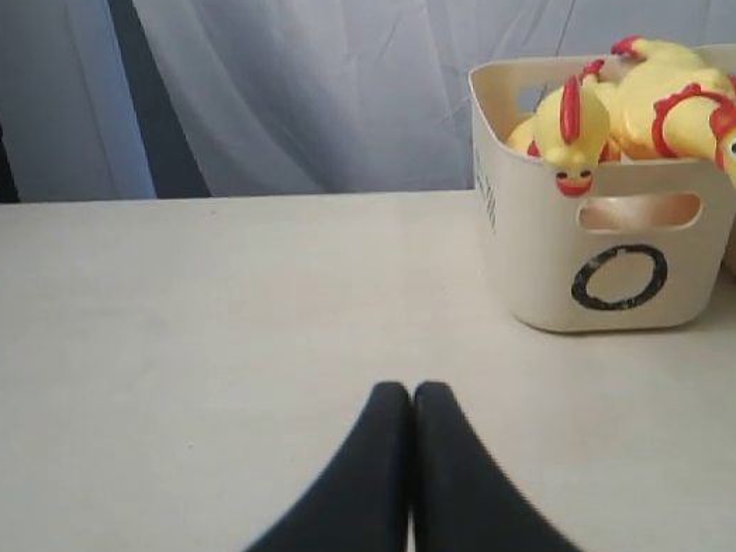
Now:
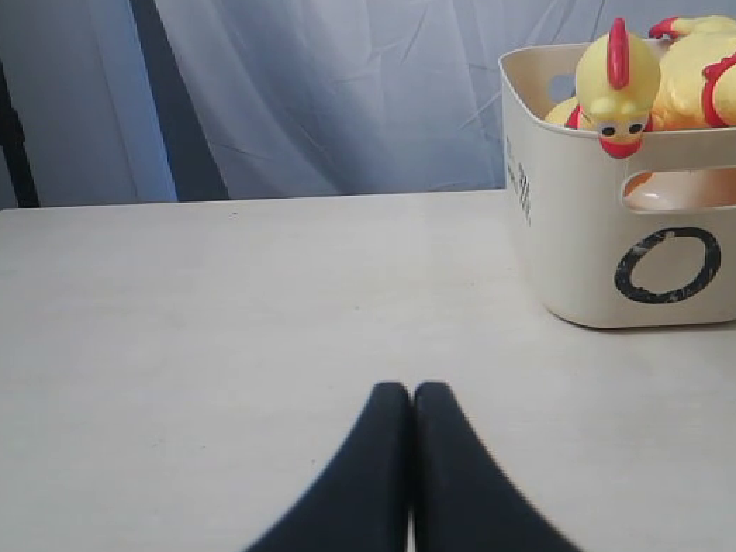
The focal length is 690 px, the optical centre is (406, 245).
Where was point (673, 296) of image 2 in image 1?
[624, 304]
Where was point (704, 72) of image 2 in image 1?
[655, 106]
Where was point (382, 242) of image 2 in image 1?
[357, 245]
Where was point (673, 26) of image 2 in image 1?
[633, 46]
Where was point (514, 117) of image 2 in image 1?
[481, 133]
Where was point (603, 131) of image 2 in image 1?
[557, 174]
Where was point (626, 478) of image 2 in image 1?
[577, 477]
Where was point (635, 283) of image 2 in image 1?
[590, 293]
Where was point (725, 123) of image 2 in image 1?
[673, 153]
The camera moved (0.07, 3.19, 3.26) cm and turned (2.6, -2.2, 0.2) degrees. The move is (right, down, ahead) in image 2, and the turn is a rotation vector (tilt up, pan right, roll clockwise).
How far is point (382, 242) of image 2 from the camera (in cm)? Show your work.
Match in image 1: (357, 245)
Lens distortion: small
Corrected for the turn = (357, 245) rotated by (-2.6, 2.2, -0.2) degrees = (384, 276)
Parallax in y = 276 − 242 = 34 px
Pixels from centre = 276 − 245 = 31 px
Depth = (focal length × move down − pixels from centre × move ahead) ÷ parallax = (690 × 3.19 − 31 × 3.26) ÷ 34 = (2201.1 − 101.06) ÷ 34 = 2100.04 ÷ 34 = 61.8 cm
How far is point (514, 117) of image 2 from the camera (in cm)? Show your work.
Match in image 1: (481, 133)
Lens distortion: small
Corrected for the turn = (481, 133) rotated by (-2.6, 2.2, -0.2) degrees = (507, 164)
Parallax in y = 164 − 117 = 47 px
Pixels from centre = 164 − 245 = -81 px
Depth = (focal length × move down − pixels from centre × move ahead) ÷ parallax = (690 × 3.19 − (-81) × 3.26) ÷ 47 = (2201.1 − (-264.06)) ÷ 47 = 2465.16 ÷ 47 = 52.5 cm
